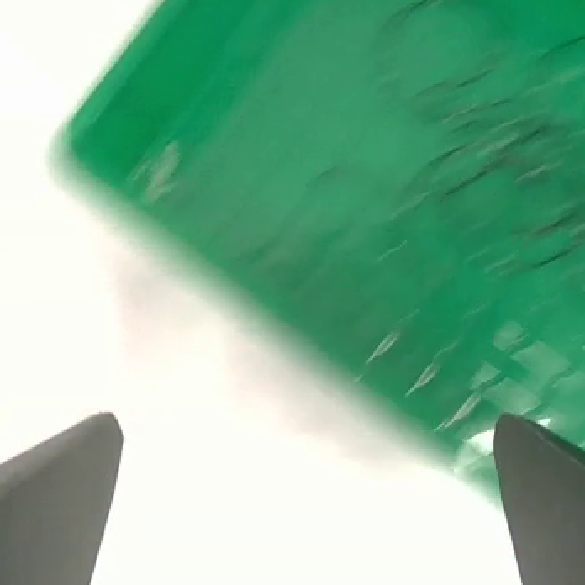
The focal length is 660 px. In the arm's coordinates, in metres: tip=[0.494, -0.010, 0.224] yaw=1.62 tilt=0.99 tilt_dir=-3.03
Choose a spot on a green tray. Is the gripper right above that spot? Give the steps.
Green tray: at (523, 204)
Going straight down, the gripper lands at: (347, 435)
Gap right in the picture ≈ 0.098 m
Gap up in the picture ≈ 0.125 m
Picture right, in the arm's axes = (cos(yaw), sin(yaw)) = (cos(1.62), sin(1.62)) = (-0.049, 0.999)
Picture up, in the arm's axes = (-sin(yaw), cos(yaw)) = (-0.999, -0.049)
Move = gap right * picture right + gap up * picture up = 0.098 * (-0.049, 0.999) + 0.125 * (-0.999, -0.049) = (-0.130, 0.092) m
Target = tip + move = (0.494, -0.010) + (-0.130, 0.092) = (0.364, 0.082) m
Distance to move = sqrt((-0.130)^2 + 0.092^2) = 0.159 m
Lined up (within 0.02 m)? 0.159 >= 0.02, so no
